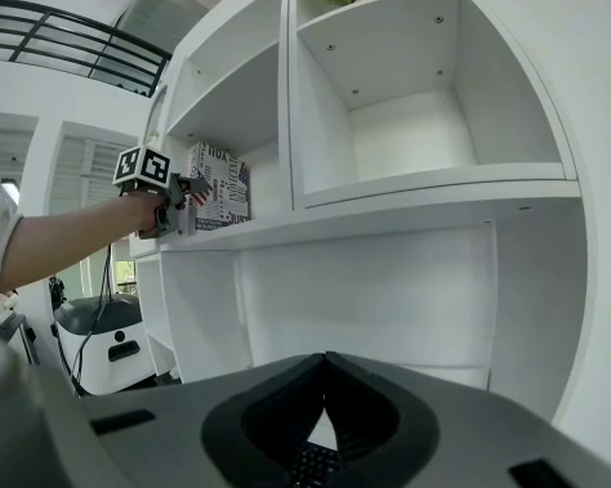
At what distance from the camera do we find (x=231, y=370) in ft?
1.741

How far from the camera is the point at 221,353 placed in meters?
0.514

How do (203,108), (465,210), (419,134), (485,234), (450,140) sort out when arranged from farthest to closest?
(203,108)
(419,134)
(450,140)
(485,234)
(465,210)

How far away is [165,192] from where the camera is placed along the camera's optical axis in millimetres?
317

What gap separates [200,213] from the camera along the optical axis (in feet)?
1.428

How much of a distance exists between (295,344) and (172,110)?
2.462 feet

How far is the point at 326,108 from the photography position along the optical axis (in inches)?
11.63

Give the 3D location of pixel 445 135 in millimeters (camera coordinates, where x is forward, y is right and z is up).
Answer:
(319, 282, 232)

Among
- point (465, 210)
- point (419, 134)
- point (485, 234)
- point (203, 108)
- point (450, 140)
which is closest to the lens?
point (465, 210)

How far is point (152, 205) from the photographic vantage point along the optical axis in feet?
1.048

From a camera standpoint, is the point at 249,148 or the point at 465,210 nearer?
the point at 465,210

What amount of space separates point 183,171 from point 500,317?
806 millimetres

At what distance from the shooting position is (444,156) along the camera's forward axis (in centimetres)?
32.3

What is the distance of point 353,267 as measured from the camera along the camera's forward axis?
419 millimetres

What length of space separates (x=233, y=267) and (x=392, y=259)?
1.542ft

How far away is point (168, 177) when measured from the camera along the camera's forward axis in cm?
31.8

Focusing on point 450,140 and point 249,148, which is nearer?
point 450,140

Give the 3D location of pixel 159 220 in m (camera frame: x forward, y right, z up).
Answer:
(0.332, -0.280, 0.048)

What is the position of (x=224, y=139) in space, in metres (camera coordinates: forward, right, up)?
(0.520, -0.236, 0.303)

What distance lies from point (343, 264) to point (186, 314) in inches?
16.56

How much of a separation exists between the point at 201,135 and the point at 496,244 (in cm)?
74.0

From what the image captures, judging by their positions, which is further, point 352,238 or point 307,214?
point 352,238

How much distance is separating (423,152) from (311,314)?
460 mm
